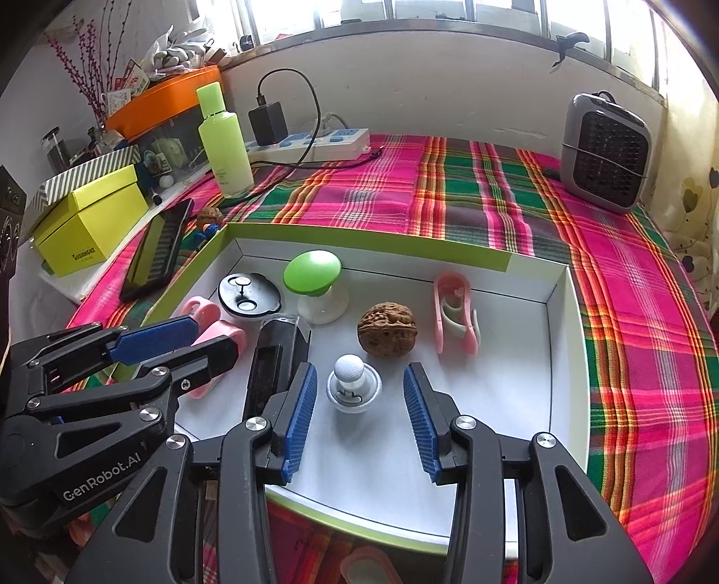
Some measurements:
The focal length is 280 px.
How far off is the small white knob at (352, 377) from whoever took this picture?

approx. 111 mm

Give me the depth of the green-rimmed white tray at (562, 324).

approx. 121 mm

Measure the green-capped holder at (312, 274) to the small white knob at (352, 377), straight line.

approx. 63 mm

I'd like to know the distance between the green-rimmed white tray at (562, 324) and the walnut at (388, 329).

approx. 98 mm

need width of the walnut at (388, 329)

approx. 29 mm

